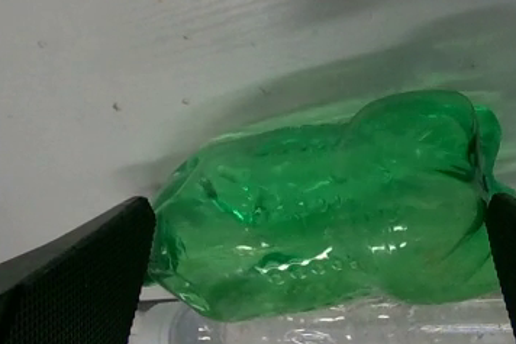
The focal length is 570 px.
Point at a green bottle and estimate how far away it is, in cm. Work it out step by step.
Location: (293, 219)
Opposite edges: (316, 125), (332, 304)
Size in pixels = √((332 - 316)² + (304 - 125)²) = 180 px
Actual size ≈ 5.2 cm
Depth = focal length · actual size / size in pixels = 570 · 5.2 / 180 = 16.5 cm
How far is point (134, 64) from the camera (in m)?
0.206
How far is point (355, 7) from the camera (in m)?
0.169
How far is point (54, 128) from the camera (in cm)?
24.0
